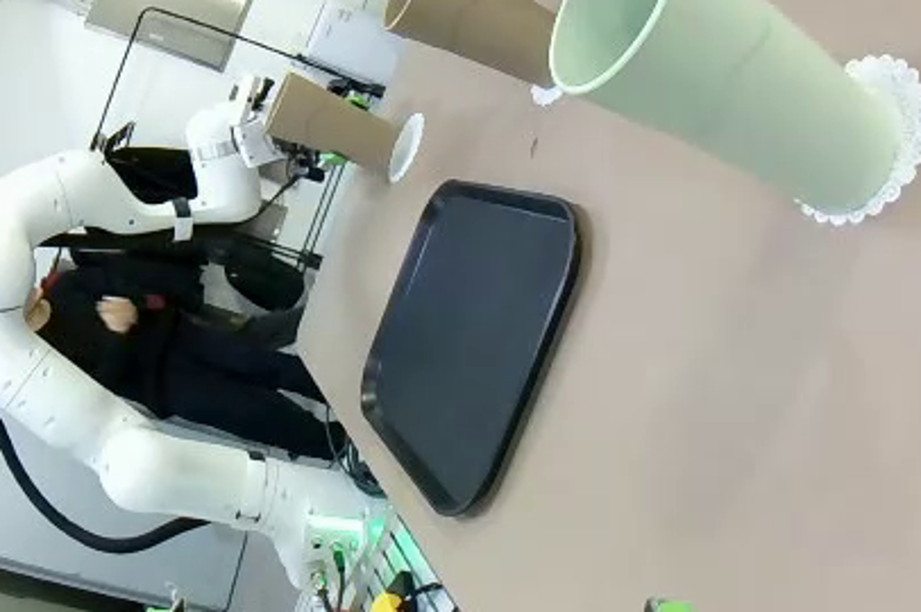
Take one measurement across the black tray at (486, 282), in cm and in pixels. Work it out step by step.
Actual size: about 26.3 cm
Edges: (411, 477), (520, 194)
Size in pixels = sqrt((520 - 411)^2 + (477 - 194)^2) = 303 px
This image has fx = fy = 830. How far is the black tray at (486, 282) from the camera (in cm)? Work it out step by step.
Depth = focal length * actual size / size in pixels = 830 * 26.3 / 303 = 72.0 cm
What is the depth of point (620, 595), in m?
0.446
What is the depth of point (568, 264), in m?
0.575
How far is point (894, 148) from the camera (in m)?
0.333
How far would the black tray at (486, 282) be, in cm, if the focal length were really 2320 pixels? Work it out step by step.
Depth = focal length * actual size / size in pixels = 2320 * 26.3 / 303 = 201.4 cm
